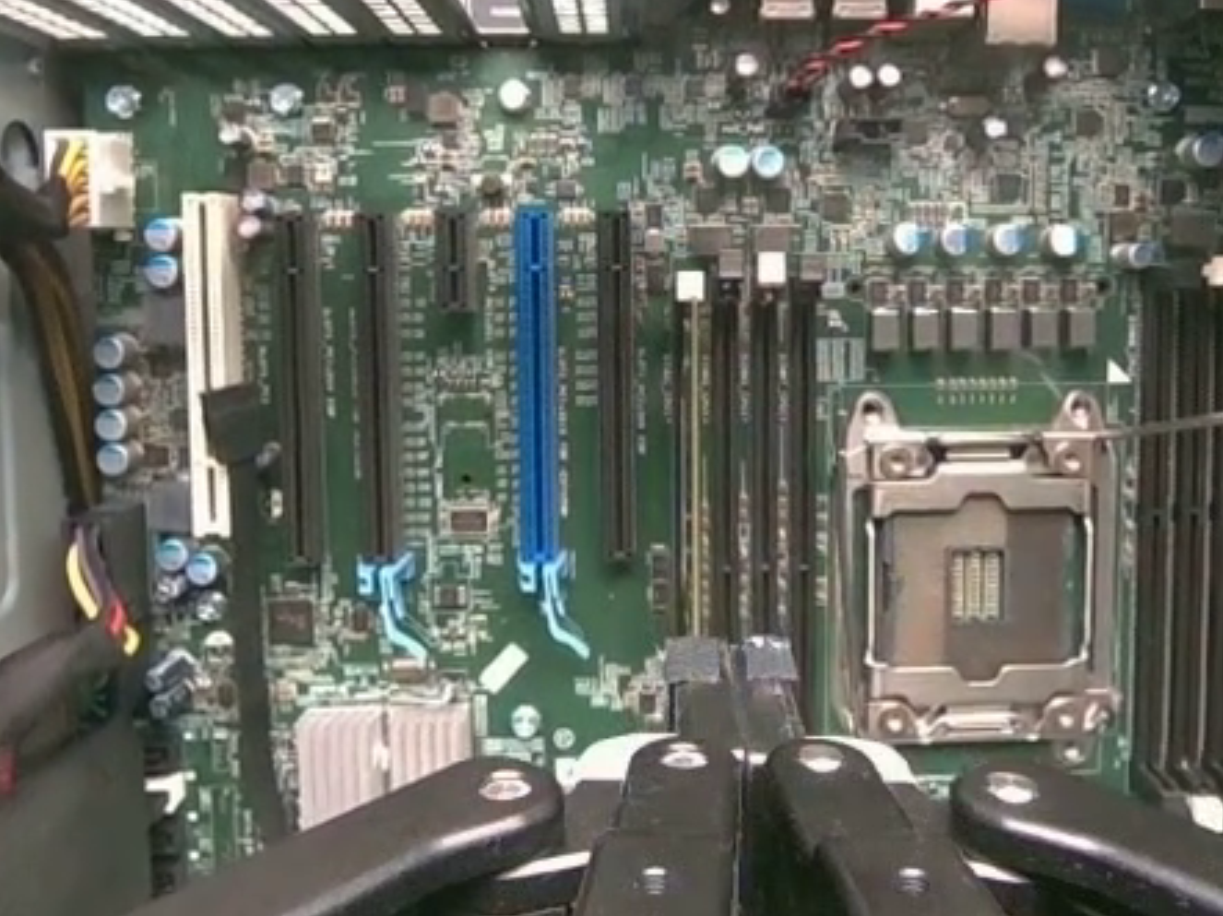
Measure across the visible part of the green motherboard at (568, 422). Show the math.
True size ~ 27.2 cm
Edge pixels: (121, 466), (1140, 367)
Size in the image = sqrt((1140 - 121)**2 + (466 - 367)**2) = 1024 px
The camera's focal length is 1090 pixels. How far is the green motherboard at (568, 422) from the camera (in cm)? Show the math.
Distance = focal length * true size / size in the image = 1090 * 27.2 / 1024 = 29.0 cm
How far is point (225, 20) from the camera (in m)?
0.253
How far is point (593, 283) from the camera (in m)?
0.287
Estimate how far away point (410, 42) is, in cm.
27.9
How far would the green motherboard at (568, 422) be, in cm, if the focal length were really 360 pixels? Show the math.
Distance = focal length * true size / size in the image = 360 * 27.2 / 1024 = 9.6 cm
